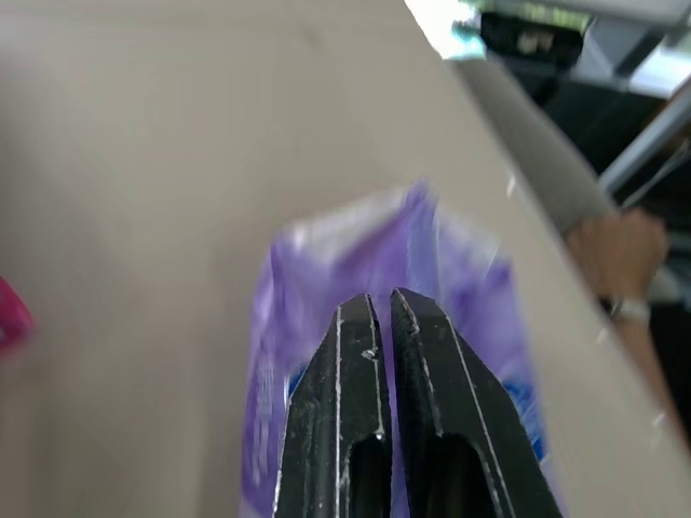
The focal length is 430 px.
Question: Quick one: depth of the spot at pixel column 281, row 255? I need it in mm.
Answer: 140 mm, roughly.

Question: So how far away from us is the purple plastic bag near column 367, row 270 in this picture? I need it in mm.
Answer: Somewhere near 131 mm.

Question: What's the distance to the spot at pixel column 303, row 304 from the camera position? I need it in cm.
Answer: Maybe 13.1 cm.

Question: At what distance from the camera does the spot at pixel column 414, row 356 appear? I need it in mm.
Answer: 72 mm from the camera.

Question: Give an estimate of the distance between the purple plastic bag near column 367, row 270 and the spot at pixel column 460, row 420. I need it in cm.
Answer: 7.3 cm or so.

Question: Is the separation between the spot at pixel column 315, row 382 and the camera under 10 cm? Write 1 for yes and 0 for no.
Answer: 1

